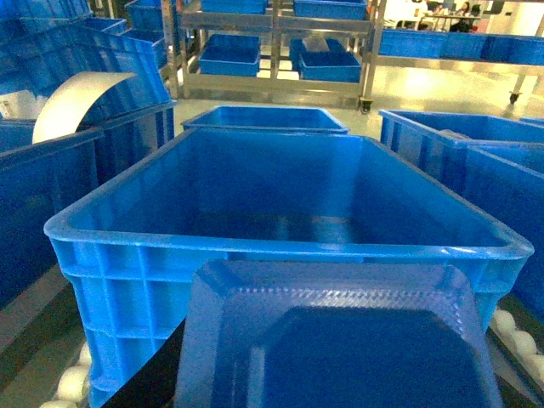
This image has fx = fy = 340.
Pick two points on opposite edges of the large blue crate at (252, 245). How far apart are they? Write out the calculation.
Real span ≈ 31.4 cm
Opposite edges: (71, 282), (468, 202)
Span in the image = √((468 - 71)² + (282 - 202)²) = 405 px
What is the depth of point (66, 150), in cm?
47.7
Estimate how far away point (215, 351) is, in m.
0.069
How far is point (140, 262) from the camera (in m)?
0.204
